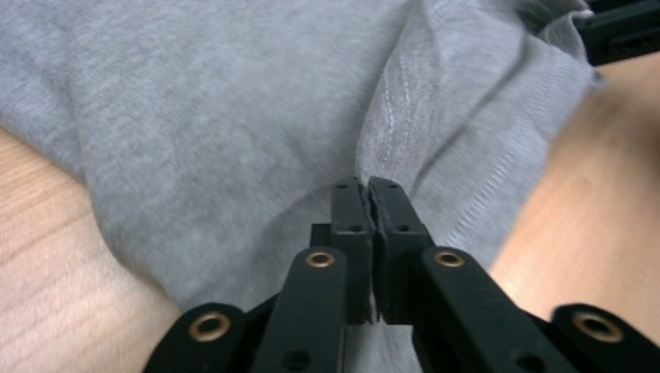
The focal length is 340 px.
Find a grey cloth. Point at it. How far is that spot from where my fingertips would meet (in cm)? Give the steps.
Where the fingertips would meet: pixel (358, 209), depth ~ 11.4 cm
Grey cloth: pixel (209, 106), depth ~ 12.7 cm
Ahead = object depth - fingertip depth = 12.7 - 11.4 = 1.3 cm
Right of the fingertips ~ -5.5 cm
Down from the fingertips ~ -3.8 cm
Distance = sqrt(ahead**2 + right**2 + down**2) = sqrt(1.3**2 + (-5.5)**2 + (-3.8)**2) = 6.8 cm
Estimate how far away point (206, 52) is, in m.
0.142
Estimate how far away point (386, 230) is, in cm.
7.7
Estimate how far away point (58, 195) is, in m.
0.116
